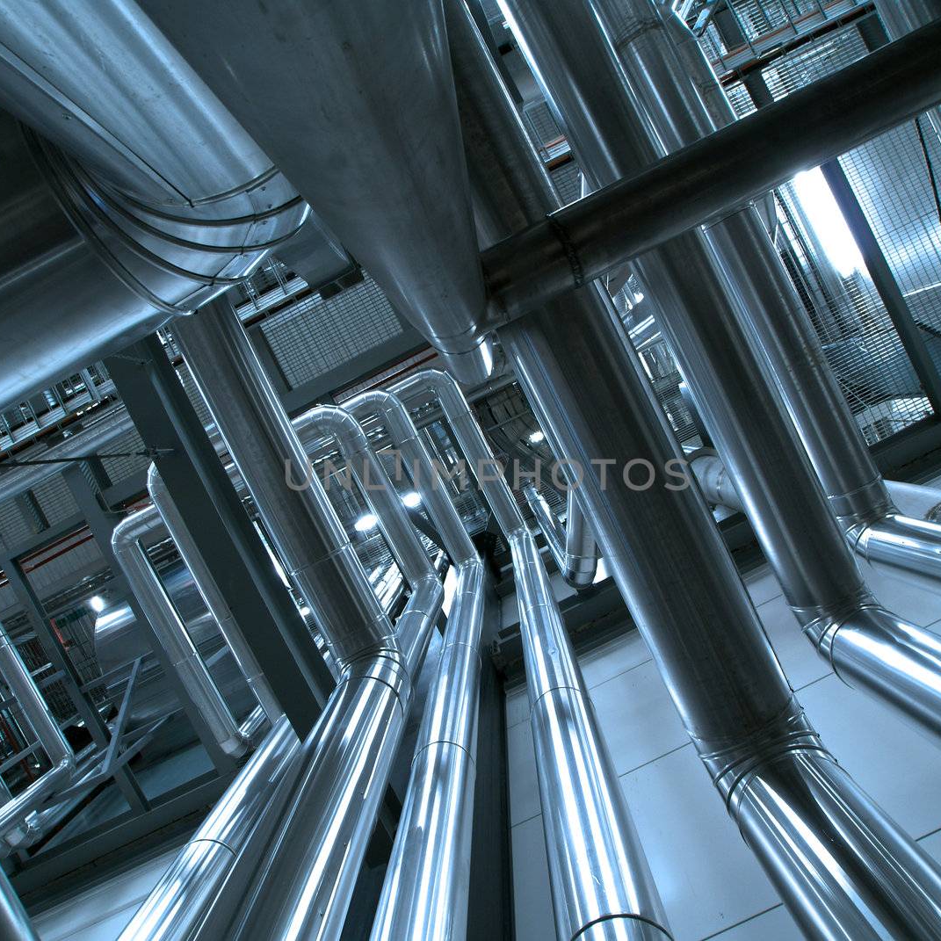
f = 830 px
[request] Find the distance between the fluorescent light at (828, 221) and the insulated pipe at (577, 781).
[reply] 4.02 m
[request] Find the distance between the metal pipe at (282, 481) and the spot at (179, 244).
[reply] 1.40 m
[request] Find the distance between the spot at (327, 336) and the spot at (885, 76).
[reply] 4.43 m
